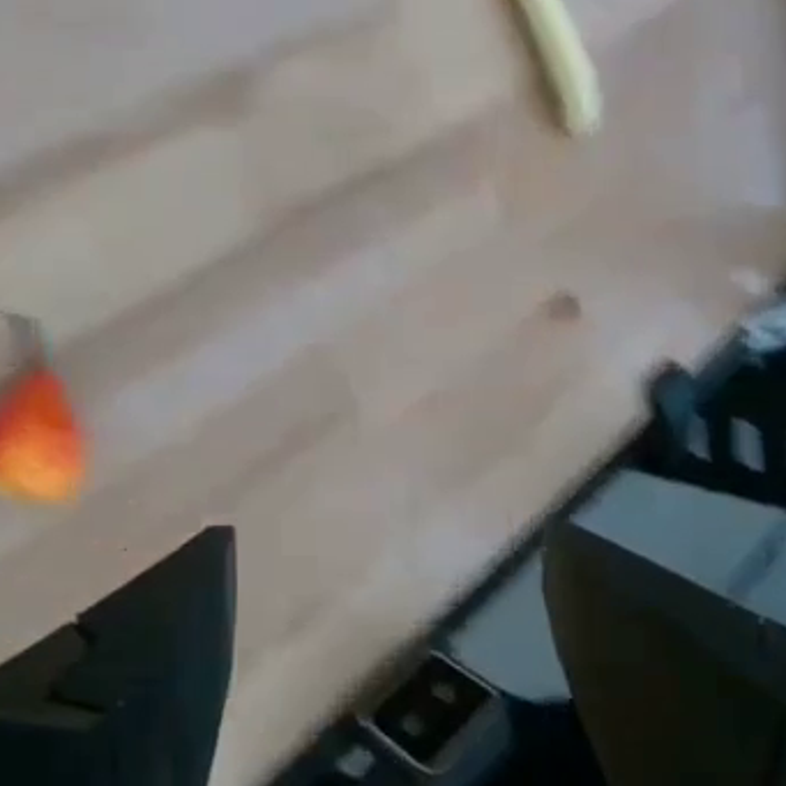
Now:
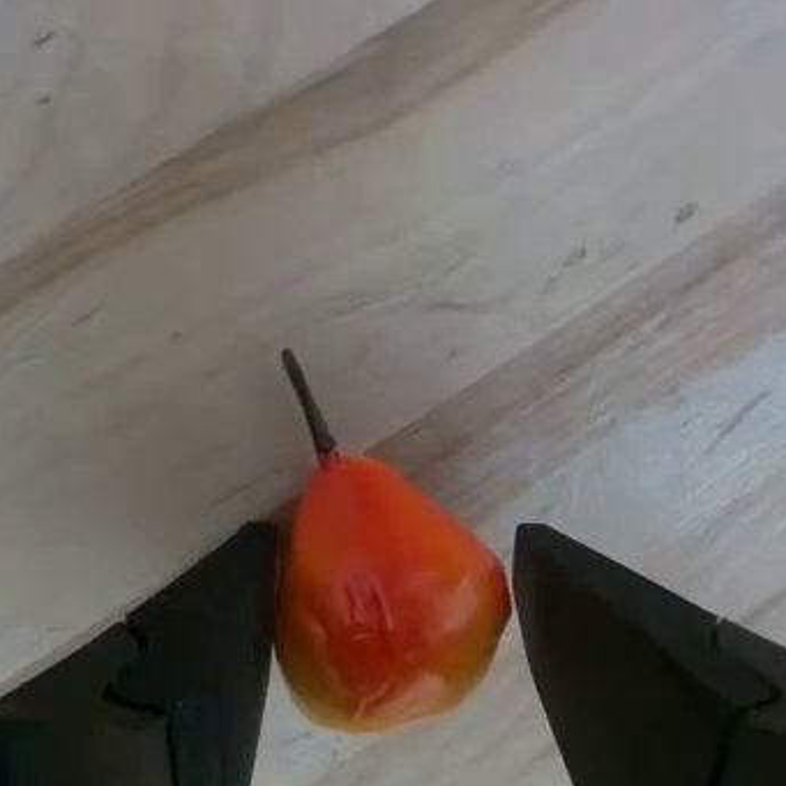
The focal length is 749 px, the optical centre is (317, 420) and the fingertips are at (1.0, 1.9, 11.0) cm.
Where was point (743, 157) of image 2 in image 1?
[160, 258]
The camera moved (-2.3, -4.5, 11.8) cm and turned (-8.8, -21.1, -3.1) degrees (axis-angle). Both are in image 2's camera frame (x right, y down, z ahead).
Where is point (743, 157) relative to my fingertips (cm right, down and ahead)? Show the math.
In image 1: (160, 258)
Lens distortion: small
Without the rotation = (160, 258) rotated by (8.8, 21.1, 3.1) degrees = (451, 132)
Shift in x = 451 − 743 = -292 px
Pixels from centre = 451 − 317 = 134 px
Depth = (focal length × move right − pixels from centre × move ahead) / shift = (749 × (-2.3) − 134 × 11.8) / (-292) = (-1722.7 − 1581.2) / (-292) = -3303.9 / (-292) = 11.3 cm
Right of the camera = (x − centre x) × depth / focal length = (743 − 317) × 11.3 / 749 = 6.4 cm
Down from the camera = (y − centre y) × depth / focal length = (157 − 420) × 11.3 / 749 = -4.0 cm
Offset = (right, down, depth) − fingertips = (6.4, -4.0, 11.3) − (1.0, 1.9, 11.0) = (5.4, -5.9, 0.3) cm
Between the fingers? no
